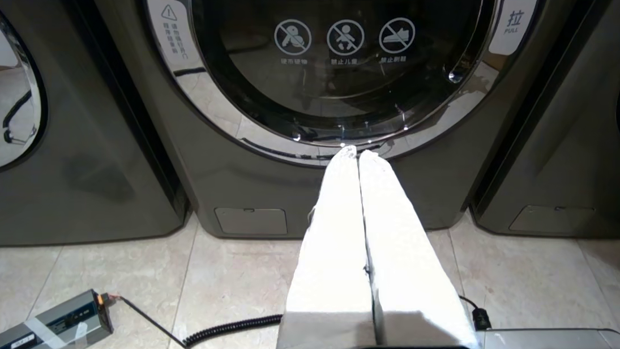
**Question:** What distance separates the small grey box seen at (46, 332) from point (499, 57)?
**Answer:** ~1008 mm

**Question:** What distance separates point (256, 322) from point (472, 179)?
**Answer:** ~573 mm

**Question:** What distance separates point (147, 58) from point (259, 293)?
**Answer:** ~562 mm

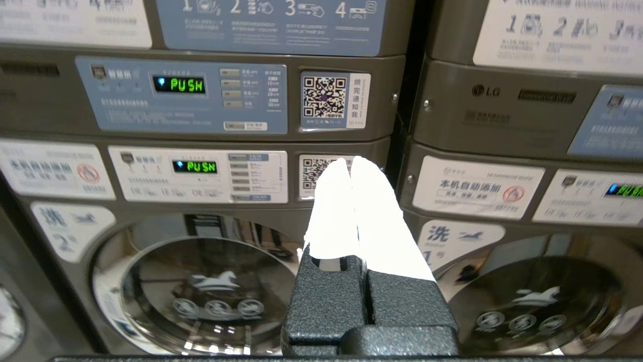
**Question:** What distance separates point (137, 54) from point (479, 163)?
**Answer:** ~526 mm

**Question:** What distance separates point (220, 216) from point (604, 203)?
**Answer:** ~677 mm

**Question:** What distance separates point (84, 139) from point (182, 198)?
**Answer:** ~170 mm

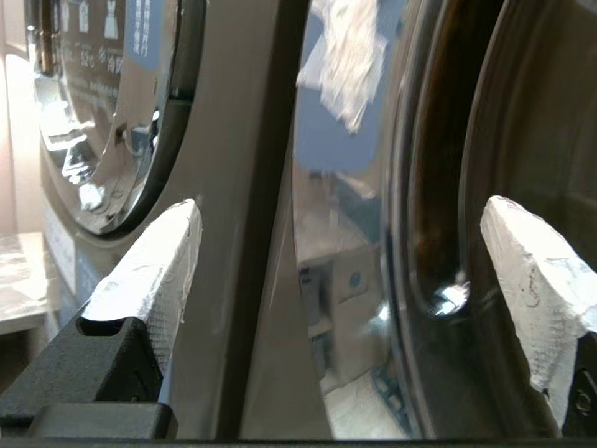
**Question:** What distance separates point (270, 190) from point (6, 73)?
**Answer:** ~1273 mm

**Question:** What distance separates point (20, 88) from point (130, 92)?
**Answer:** ~1104 mm

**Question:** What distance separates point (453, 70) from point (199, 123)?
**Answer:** ~229 mm

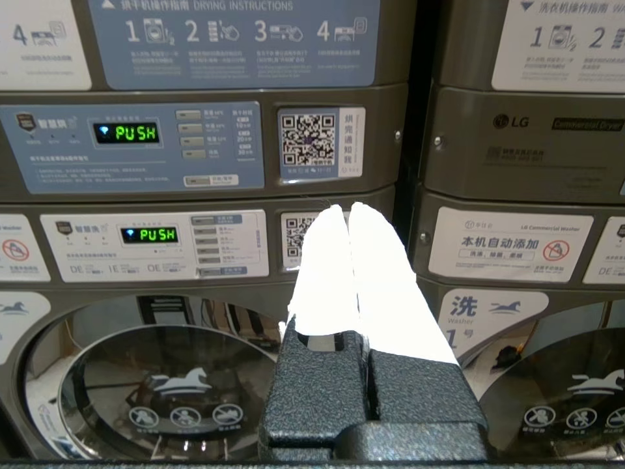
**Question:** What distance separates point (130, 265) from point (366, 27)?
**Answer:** ~418 mm

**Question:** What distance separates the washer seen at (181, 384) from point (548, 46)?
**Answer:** ~713 mm

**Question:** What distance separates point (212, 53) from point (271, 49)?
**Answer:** ~62 mm

